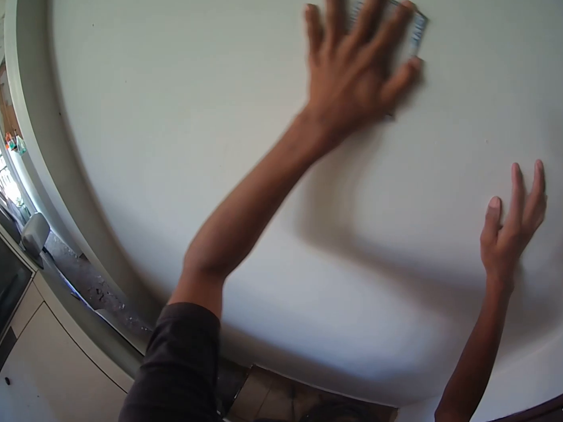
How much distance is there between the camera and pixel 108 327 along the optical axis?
87.6 centimetres

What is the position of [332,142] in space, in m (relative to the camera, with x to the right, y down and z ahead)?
(0.052, -0.071, 0.246)

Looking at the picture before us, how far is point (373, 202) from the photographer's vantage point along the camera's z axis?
1.049ft

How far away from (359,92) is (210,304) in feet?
0.909

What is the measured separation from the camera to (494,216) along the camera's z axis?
0.227 m

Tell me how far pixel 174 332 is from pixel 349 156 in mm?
285

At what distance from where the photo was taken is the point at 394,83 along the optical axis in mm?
202

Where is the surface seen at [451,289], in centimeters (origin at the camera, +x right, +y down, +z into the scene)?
(29.3, 13.1, 33.2)

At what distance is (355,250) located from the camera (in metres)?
0.379

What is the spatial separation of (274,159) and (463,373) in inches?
16.51

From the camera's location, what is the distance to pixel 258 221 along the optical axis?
292 millimetres

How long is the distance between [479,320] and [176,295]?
428 mm

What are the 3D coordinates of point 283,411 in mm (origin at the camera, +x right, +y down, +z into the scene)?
(13, 1204, 1118)

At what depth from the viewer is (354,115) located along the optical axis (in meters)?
0.228

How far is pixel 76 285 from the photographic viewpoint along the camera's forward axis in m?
2.006

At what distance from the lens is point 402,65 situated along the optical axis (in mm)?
193
